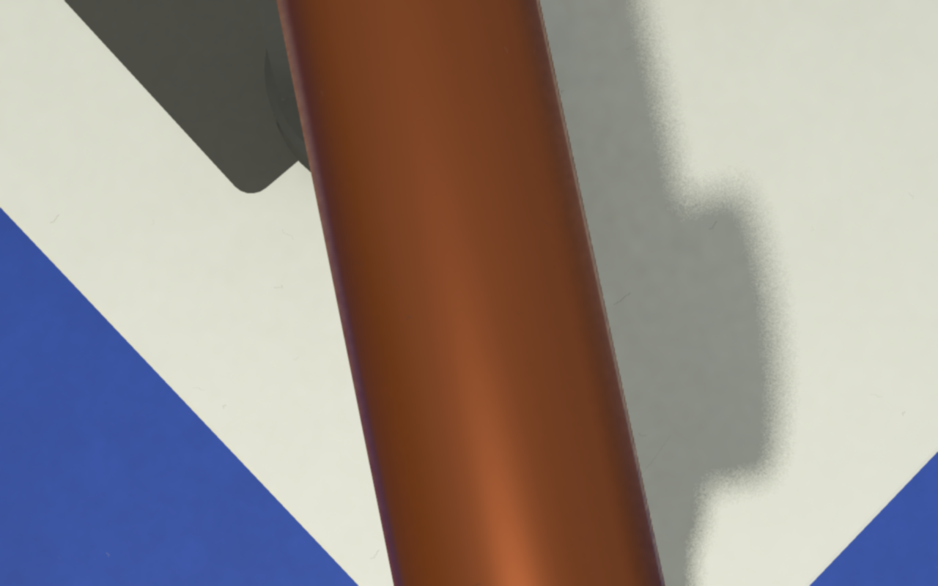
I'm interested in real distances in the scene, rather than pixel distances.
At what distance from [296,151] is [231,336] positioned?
0.10 m

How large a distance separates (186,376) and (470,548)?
42.7 centimetres

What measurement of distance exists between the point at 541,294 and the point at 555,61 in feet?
1.49

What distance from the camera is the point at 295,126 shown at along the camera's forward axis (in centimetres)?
82.7

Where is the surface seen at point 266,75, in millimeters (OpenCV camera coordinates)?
(-107, -115, 838)

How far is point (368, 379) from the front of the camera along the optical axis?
1.480ft

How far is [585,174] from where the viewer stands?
85.8 centimetres

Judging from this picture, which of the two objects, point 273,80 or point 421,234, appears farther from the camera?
point 273,80

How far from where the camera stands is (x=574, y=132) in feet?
2.83

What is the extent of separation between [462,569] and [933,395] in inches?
18.30

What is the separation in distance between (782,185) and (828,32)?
94 mm

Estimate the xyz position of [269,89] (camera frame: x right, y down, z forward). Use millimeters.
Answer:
(-105, -107, 835)

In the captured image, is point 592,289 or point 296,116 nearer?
point 592,289

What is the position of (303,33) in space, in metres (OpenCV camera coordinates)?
(-0.048, -0.075, 0.458)

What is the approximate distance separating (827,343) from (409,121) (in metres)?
0.45

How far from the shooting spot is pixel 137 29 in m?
0.88

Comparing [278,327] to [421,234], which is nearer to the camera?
[421,234]

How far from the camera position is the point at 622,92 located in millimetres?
869

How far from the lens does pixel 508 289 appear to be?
1.427 feet

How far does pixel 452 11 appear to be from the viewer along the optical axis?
44.2 centimetres

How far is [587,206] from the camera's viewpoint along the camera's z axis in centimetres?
85.3
